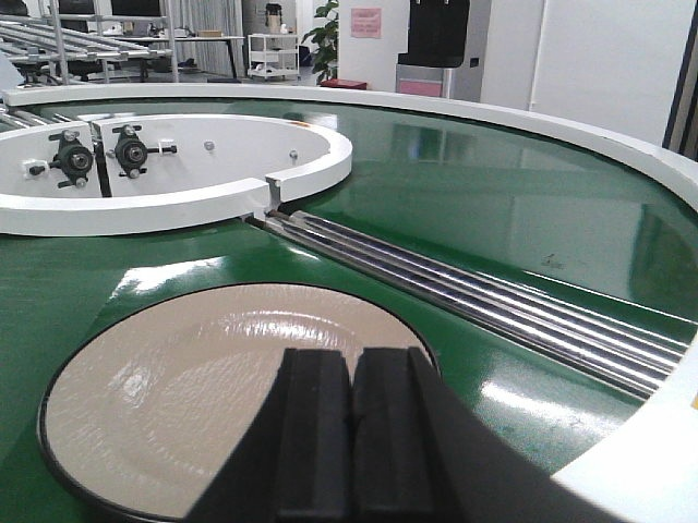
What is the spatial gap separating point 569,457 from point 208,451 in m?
0.207

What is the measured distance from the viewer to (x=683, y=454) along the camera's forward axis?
27.1cm

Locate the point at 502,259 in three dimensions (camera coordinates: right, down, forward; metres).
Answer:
(0.166, 0.017, 0.579)

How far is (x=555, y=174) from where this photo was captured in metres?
0.902

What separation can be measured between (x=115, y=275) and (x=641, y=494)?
46.1cm

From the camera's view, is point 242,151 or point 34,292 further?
point 242,151

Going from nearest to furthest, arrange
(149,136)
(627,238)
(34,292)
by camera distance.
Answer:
(34,292), (627,238), (149,136)

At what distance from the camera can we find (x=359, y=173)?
89.1 centimetres

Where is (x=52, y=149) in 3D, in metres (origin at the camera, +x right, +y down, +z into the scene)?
(-0.525, -0.169, 0.972)

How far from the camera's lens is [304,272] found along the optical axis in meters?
0.541

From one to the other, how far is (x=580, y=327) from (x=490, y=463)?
41.7 cm

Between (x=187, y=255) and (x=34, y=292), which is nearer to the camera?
(x=34, y=292)

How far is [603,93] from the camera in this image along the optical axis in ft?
9.683

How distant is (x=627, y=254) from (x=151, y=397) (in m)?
0.510

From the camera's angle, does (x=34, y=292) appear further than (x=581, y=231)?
No

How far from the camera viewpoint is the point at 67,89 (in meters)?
1.454

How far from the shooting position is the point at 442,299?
1.624ft

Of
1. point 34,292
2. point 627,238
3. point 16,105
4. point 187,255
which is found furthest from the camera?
point 16,105

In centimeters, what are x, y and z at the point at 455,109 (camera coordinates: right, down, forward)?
(27.7, -34.6, 138.6)

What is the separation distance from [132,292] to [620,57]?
9.983 ft

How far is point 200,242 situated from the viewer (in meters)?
0.604

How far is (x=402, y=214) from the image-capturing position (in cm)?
71.0

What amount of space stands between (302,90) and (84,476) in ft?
4.799
